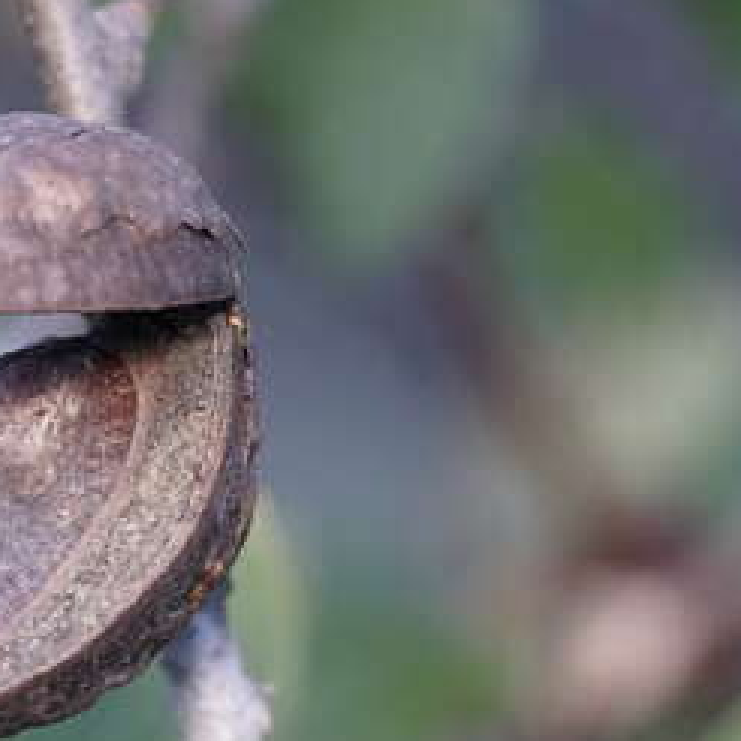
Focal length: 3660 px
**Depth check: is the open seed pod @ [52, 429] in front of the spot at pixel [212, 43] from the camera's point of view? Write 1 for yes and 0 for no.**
1

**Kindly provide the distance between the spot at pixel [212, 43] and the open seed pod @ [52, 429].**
Roughly 92 mm

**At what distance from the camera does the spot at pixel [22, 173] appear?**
Roughly 172 mm

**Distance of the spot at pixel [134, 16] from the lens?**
Roughly 188 mm

